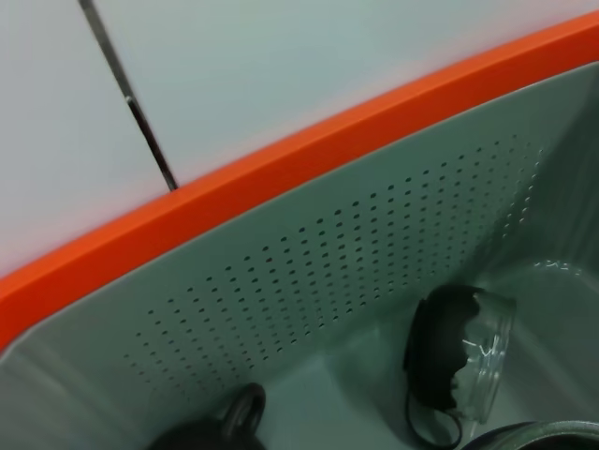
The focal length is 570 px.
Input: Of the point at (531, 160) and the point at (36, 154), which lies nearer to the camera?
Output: The point at (36, 154).
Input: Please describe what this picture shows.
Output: The picture shows the inside of a grey perforated bin with an orange rim, holding a partly black, partly transparent item and other dark objects, with a pale surface that has a dark seam beyond the rim.
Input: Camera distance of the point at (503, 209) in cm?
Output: ~34.1 centimetres.
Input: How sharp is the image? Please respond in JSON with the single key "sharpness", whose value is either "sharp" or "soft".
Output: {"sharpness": "soft"}
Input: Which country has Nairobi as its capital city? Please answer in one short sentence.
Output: Nairobi is the capital city of Kenya.
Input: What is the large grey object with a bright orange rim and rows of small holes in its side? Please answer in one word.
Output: Bin
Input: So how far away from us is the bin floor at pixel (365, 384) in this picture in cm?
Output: ~36.1 centimetres.
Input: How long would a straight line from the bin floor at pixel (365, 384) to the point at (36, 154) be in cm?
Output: ~24.7 centimetres.
